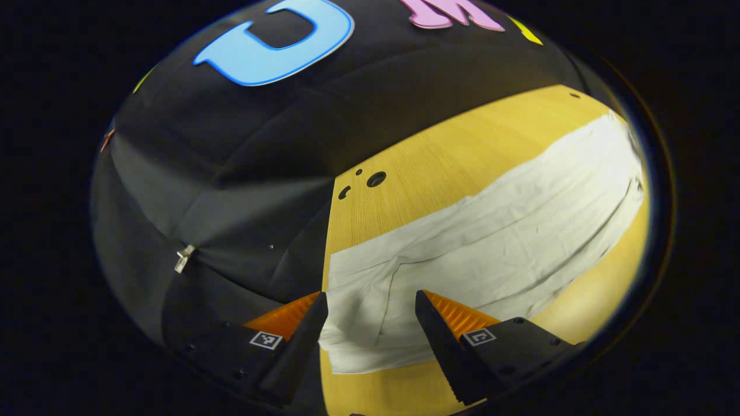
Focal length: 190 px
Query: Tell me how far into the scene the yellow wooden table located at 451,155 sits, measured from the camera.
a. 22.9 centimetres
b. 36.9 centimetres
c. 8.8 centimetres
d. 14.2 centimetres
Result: b.
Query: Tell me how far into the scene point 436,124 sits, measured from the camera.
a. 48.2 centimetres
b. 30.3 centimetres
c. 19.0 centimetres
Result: a.
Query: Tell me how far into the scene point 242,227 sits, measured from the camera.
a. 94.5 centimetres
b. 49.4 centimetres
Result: b.
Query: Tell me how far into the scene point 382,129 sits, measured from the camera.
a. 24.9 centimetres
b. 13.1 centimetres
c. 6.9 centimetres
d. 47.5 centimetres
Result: d.
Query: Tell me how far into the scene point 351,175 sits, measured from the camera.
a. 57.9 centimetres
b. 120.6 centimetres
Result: a.
